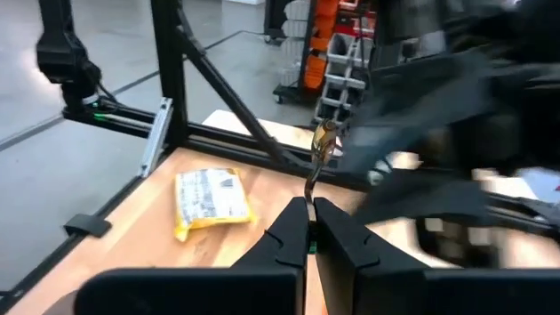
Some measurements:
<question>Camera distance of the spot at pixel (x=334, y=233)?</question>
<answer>About 7.4 centimeters.</answer>
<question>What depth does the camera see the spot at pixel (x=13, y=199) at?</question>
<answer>Roughly 153.6 centimeters.</answer>
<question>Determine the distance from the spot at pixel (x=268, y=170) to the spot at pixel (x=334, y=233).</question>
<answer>I'd say 49.9 centimeters.</answer>
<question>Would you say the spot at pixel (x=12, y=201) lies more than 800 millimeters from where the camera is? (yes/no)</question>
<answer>Yes</answer>
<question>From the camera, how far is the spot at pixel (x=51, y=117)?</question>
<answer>Roughly 220.2 centimeters from the viewpoint.</answer>
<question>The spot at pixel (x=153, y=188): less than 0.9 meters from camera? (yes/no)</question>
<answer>Yes</answer>
